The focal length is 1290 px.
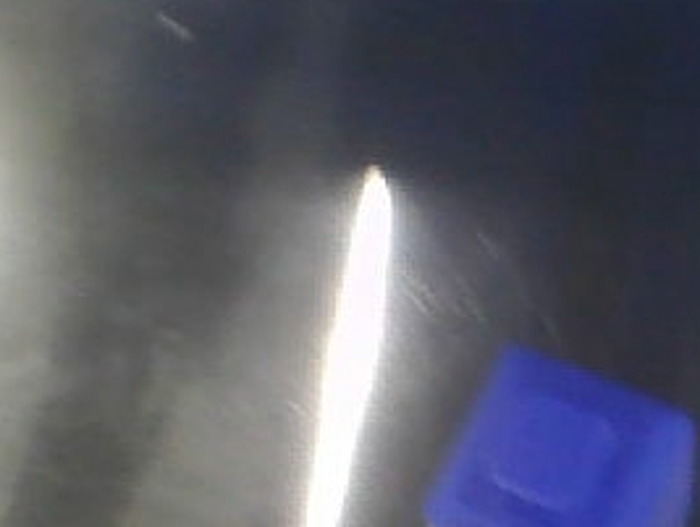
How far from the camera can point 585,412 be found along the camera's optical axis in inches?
11.44

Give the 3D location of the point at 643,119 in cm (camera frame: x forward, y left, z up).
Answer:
(39.6, -9.0, 4.5)

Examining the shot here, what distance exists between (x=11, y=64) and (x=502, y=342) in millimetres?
206

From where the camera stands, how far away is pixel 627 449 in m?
0.289

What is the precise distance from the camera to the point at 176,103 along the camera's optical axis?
436mm

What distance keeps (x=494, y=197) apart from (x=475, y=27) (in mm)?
65

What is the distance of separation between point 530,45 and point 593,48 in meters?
0.020

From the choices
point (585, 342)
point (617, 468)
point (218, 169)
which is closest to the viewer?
point (617, 468)

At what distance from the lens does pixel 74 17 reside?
0.462 metres

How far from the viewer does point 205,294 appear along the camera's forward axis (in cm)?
40.1

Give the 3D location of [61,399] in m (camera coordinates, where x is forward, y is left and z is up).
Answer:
(0.396, 0.088, -0.042)

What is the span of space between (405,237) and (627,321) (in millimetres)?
73

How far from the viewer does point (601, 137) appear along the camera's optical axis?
15.60 inches

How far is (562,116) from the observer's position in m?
0.403

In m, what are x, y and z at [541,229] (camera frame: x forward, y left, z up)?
(0.387, -0.058, 0.010)

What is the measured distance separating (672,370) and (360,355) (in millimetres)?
90

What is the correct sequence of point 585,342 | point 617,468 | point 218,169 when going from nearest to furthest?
point 617,468, point 585,342, point 218,169

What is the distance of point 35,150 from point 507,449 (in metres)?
0.221

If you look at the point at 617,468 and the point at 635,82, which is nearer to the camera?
the point at 617,468

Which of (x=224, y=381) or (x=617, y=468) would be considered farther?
(x=224, y=381)

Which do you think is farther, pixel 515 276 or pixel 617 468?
pixel 515 276

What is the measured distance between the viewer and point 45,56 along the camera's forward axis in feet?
1.500

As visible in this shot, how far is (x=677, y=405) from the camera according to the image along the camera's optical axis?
0.354m
